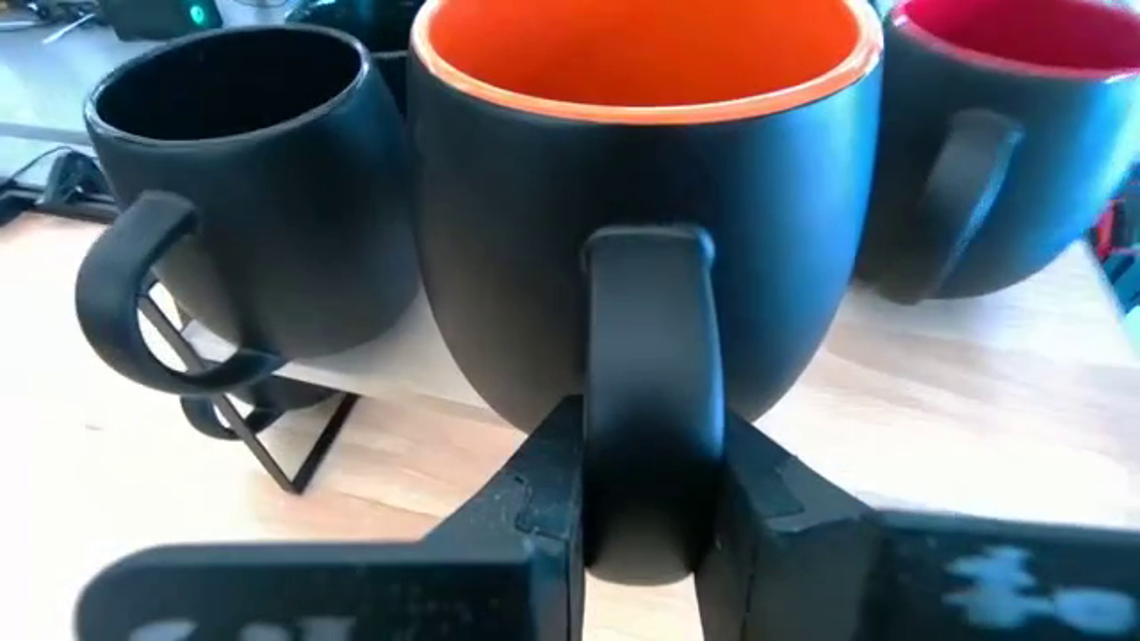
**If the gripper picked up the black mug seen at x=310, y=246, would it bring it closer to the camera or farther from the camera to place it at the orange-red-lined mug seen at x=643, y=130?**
Closer

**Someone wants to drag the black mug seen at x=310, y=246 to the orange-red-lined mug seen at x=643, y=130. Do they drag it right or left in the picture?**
Right

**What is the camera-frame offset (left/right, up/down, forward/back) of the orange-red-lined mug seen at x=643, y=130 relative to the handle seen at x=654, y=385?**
Left: 0.0 centimetres, up: 3.6 centimetres, forward: 0.9 centimetres

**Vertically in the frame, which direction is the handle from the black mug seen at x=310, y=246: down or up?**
Down

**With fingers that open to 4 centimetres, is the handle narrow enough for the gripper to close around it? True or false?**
True

